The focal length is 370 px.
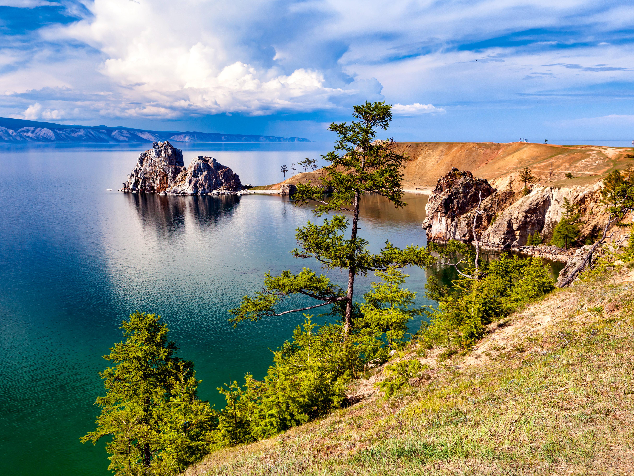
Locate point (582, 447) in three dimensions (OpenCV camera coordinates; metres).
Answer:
(6.46, 5.11, 9.13)

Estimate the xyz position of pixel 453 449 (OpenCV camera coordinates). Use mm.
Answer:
(3722, 5764, 10210)

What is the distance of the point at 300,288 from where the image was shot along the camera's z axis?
24.5 m

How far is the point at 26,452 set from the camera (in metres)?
27.5

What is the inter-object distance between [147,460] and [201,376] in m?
13.6

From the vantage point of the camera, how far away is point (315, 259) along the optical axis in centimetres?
7656

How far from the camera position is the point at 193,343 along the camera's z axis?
138 ft

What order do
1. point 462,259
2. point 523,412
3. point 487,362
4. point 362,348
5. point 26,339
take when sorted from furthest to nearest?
point 26,339 > point 462,259 > point 362,348 > point 487,362 > point 523,412

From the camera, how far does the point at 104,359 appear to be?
38.8m

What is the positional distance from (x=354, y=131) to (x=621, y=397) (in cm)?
1874

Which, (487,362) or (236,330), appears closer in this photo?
(487,362)

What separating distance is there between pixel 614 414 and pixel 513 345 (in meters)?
8.57

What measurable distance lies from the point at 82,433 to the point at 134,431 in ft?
40.8

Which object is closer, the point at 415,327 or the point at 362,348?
the point at 362,348

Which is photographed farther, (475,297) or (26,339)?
(26,339)

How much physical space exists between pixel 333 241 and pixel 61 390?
29638 mm

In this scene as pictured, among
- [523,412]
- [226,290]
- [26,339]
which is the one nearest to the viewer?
[523,412]

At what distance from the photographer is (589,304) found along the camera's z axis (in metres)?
19.4

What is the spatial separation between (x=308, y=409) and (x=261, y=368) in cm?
2103

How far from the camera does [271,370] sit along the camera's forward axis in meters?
19.2

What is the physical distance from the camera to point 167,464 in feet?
62.2

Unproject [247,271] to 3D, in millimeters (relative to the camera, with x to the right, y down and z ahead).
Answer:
(-12336, 6025, 66263)

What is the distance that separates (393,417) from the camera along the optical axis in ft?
44.8
